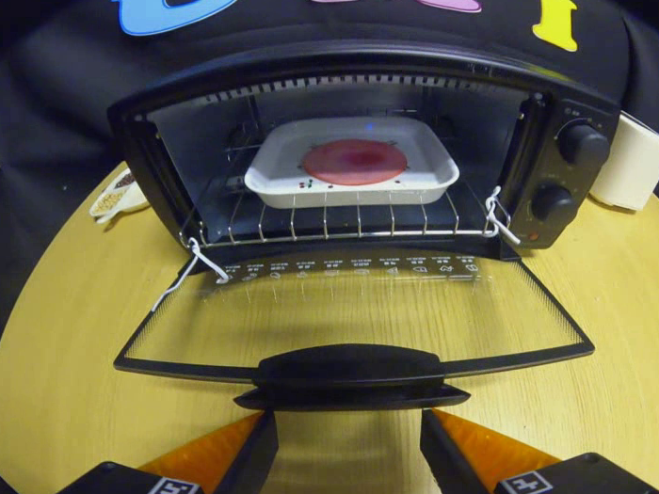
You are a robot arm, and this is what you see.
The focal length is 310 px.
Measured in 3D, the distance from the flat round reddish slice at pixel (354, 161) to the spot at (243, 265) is 14 cm.
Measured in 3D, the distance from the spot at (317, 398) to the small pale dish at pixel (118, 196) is 48 cm.
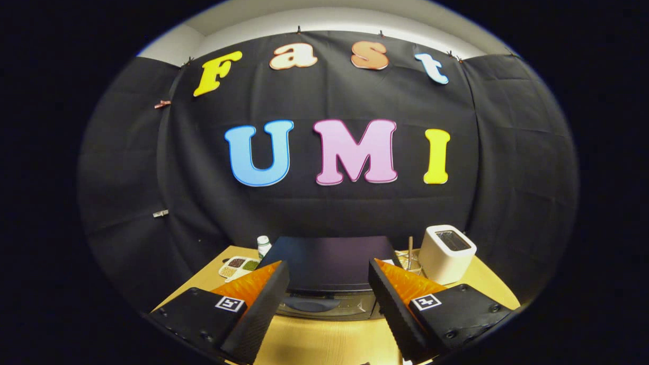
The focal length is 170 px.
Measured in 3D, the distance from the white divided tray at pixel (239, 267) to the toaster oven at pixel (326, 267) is 43 cm.
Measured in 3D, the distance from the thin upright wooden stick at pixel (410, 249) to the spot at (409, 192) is 34 cm.
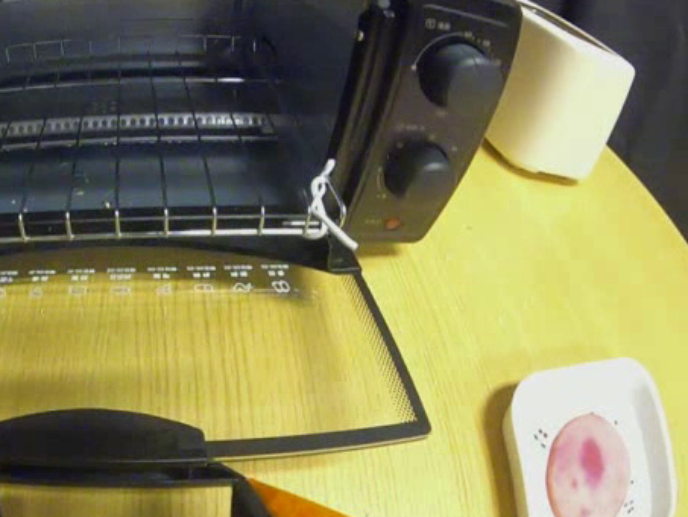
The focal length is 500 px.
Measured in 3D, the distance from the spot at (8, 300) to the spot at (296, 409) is 17 cm.
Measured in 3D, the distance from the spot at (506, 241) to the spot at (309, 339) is 21 cm.
